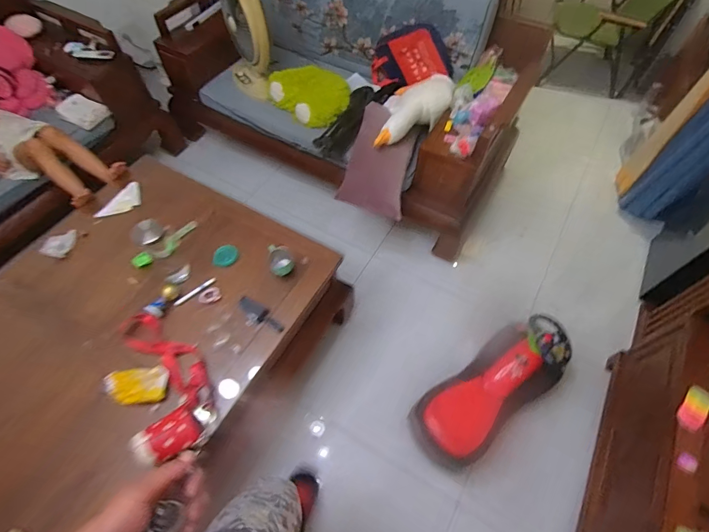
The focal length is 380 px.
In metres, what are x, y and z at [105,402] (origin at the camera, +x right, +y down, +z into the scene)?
(-0.683, 0.374, 1.045)

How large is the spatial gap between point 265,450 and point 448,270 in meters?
1.140

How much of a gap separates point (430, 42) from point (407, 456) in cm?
178.7

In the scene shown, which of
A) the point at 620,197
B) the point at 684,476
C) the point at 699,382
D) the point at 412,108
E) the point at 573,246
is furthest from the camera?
the point at 620,197

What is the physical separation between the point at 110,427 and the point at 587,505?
1.534m

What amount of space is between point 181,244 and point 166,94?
1097 millimetres

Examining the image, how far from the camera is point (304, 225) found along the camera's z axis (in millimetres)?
2176

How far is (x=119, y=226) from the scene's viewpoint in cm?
135.8

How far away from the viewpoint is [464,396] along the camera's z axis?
1.439m

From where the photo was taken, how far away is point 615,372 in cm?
153.9

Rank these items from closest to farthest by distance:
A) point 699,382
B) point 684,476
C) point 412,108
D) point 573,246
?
point 684,476 → point 699,382 → point 412,108 → point 573,246

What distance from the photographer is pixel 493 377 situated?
1.430 meters

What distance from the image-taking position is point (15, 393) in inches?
43.15

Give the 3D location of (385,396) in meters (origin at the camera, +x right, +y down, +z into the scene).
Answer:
(0.143, 0.608, 1.780)

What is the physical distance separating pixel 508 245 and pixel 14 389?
6.603 feet

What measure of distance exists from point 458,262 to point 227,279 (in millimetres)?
1142

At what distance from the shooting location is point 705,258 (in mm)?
1497

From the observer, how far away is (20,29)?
1.660 metres

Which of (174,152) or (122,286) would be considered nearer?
(122,286)

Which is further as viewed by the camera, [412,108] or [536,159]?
[536,159]

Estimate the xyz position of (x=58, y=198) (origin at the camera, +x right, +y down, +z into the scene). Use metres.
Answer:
(-1.320, -0.301, 1.701)

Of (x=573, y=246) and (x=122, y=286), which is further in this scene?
(x=573, y=246)

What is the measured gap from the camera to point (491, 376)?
1436 millimetres
